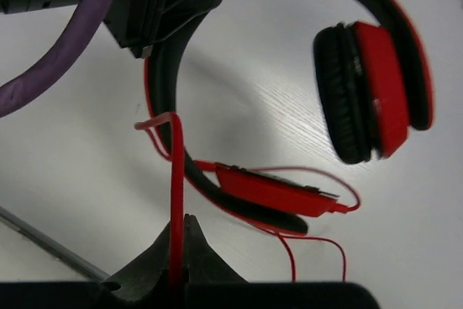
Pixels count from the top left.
Input: How far is the red headphones from where the picture was taken? A rough figure will do.
Output: 18cm
Input: The earcup at <333, 55>, length end to end? A rough figure will do.
Output: 8cm
Input: Judging from the image, how far is the earcup at <333, 55> from the red headphones at <372, 71>? A rough figure will do.
Output: 2cm
Input: Report the depth value at the earcup at <333, 55>. A rough figure will do.
Output: 18cm
